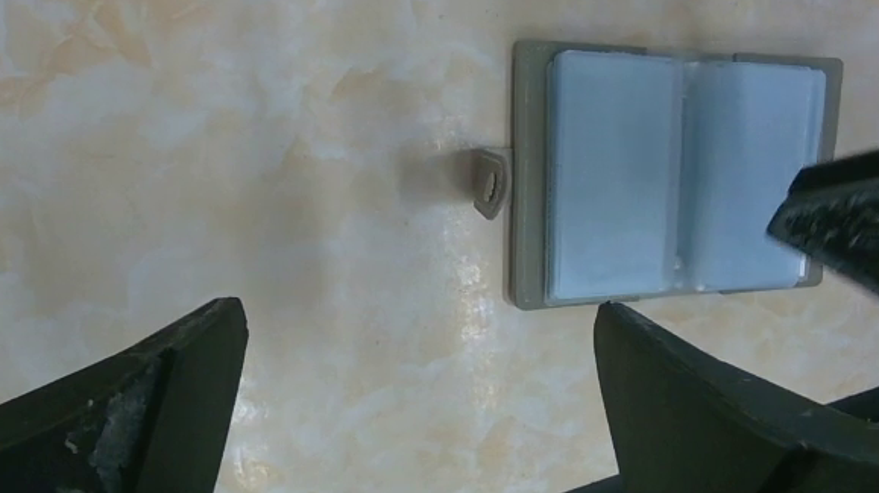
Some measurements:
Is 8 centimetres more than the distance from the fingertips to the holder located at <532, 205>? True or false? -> false
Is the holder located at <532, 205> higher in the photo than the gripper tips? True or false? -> true
